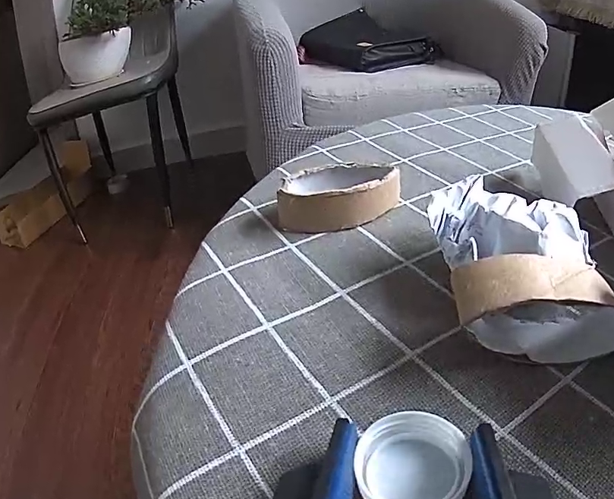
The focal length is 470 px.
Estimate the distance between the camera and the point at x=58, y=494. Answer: 65.1 cm
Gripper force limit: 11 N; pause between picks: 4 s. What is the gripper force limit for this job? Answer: 11 N
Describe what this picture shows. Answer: A round table with a grey checked cloth holds cardboard rings and crumpled white paper, with a round silver object between the gripper's jaws in front and an armchair and a chair with a plant behind.
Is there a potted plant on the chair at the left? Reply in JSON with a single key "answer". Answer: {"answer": "yes"}
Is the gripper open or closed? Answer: Partly open, around a round object
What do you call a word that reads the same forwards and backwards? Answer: A palindrome
